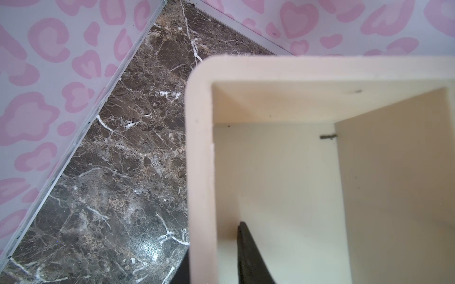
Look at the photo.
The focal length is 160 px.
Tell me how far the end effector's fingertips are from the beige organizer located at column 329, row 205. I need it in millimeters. approx. 92 millimeters
